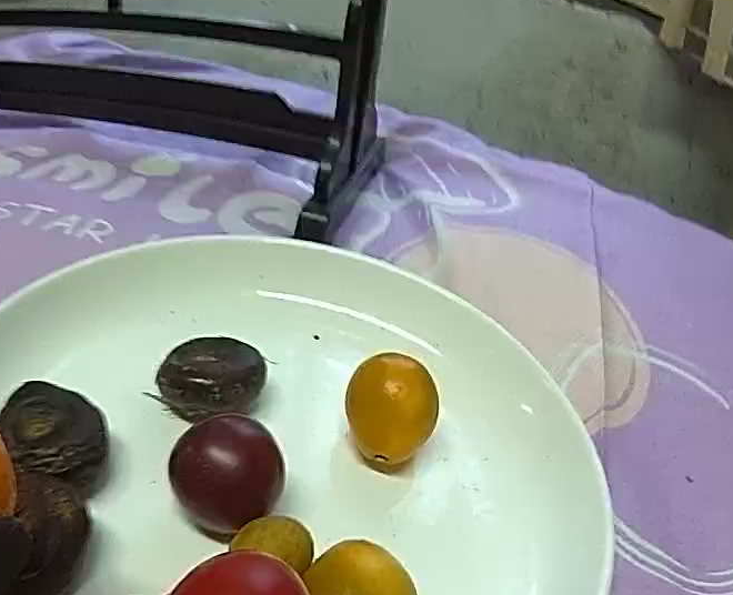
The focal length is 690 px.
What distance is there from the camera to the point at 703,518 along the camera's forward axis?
10.51 inches

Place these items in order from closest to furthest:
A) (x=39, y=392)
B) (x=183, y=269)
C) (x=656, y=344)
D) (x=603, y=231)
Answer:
(x=39, y=392)
(x=183, y=269)
(x=656, y=344)
(x=603, y=231)

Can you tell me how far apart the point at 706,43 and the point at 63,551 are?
2.659 ft

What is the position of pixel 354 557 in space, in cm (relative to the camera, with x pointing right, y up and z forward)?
(-0.2, -7.3, 18.4)

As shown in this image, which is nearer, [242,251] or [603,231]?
[242,251]

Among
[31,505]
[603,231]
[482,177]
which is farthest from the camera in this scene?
[482,177]

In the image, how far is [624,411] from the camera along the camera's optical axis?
31.1 centimetres

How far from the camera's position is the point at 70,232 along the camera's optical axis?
354mm

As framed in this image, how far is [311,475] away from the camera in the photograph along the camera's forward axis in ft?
0.824

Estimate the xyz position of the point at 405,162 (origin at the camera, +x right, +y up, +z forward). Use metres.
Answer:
(0.031, 0.100, 0.500)

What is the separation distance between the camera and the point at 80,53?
1.893ft

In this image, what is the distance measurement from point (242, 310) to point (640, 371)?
0.672ft

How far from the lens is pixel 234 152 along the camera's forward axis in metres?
0.466

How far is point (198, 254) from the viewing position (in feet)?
1.037

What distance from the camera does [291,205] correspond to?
1.388ft

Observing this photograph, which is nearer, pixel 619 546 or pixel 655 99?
pixel 619 546

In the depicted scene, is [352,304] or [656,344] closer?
[352,304]

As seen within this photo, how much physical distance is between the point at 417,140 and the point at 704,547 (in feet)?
1.200

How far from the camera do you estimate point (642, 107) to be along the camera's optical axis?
0.941 m

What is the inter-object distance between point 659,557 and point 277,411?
0.557 ft

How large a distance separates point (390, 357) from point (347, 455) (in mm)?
42

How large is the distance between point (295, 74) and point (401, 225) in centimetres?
71.1

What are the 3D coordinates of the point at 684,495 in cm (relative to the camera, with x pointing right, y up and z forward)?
(14.7, -8.0, 27.6)
